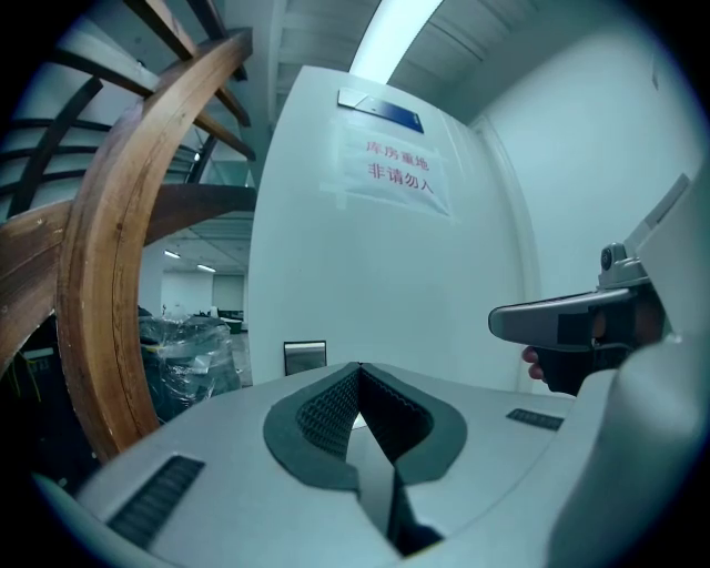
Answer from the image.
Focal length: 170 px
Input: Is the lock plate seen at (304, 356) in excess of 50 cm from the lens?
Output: No.
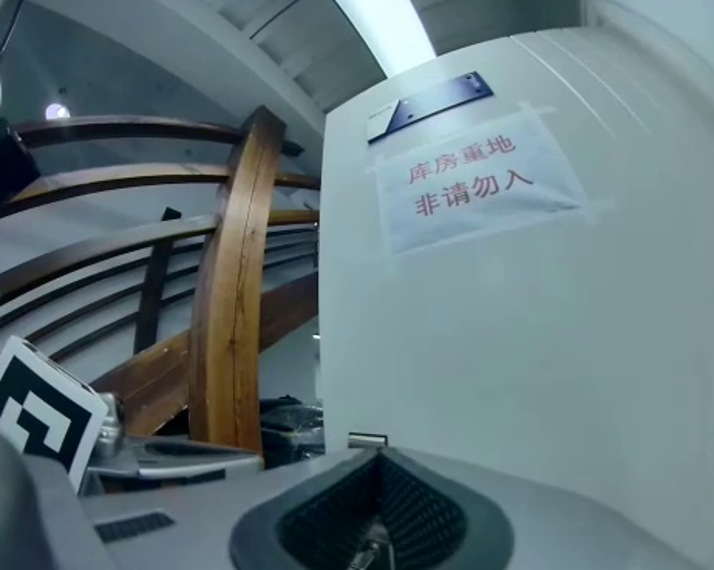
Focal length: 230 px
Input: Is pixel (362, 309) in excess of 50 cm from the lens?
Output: No.
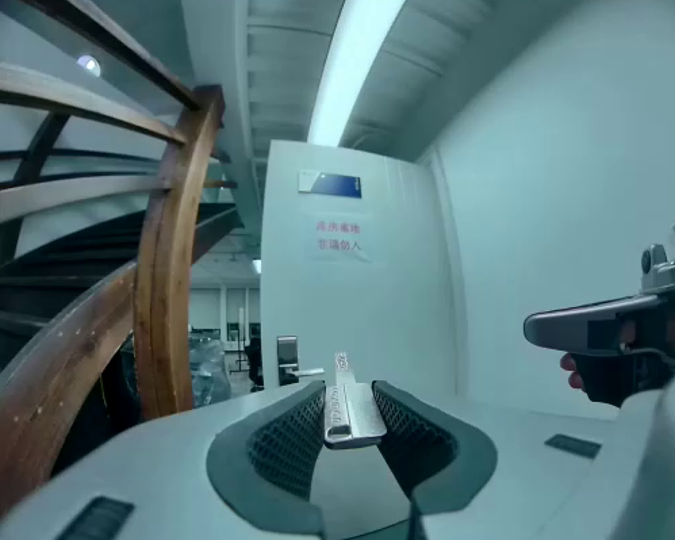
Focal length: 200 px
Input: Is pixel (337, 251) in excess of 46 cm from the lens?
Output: Yes.
